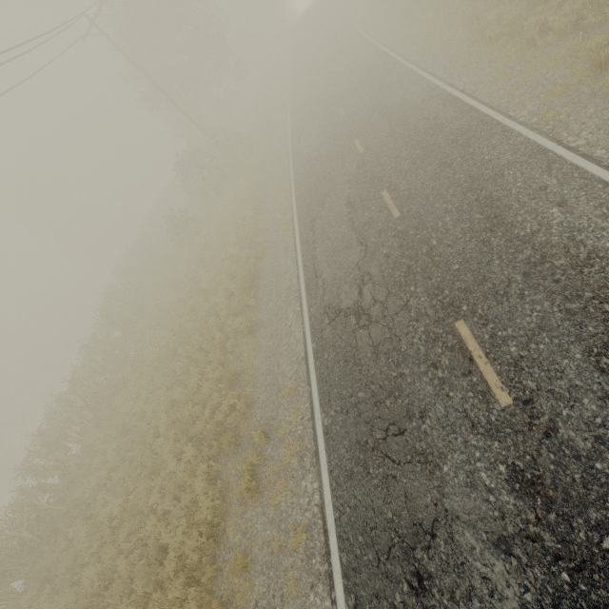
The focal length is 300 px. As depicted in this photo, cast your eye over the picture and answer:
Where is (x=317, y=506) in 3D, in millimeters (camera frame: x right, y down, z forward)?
(256, 4026, 6062)

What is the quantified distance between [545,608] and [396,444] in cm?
251

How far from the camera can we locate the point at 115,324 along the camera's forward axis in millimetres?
18078

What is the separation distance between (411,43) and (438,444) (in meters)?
19.7

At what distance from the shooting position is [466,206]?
7527 mm

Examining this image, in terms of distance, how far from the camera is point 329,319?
333 inches

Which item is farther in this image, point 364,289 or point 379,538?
point 364,289

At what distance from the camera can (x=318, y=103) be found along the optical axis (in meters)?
19.9

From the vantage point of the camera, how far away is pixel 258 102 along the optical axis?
3378 cm

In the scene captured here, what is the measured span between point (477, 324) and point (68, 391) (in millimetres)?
20511

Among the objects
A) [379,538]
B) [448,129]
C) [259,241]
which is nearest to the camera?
[379,538]

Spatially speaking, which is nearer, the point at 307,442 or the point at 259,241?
the point at 307,442

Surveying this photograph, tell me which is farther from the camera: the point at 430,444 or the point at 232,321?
the point at 232,321

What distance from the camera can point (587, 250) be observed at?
536 cm

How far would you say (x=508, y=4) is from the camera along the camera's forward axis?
40.2 ft

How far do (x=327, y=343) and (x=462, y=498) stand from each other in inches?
170

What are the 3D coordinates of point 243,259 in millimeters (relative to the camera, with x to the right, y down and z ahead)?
(-2776, -2044, 13773)

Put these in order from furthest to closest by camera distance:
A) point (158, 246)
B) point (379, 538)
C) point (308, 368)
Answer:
1. point (158, 246)
2. point (308, 368)
3. point (379, 538)

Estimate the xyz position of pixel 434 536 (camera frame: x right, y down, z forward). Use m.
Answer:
(1.93, 3.45, 4.54)

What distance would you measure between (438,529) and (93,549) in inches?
433

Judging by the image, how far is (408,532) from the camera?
4.77m
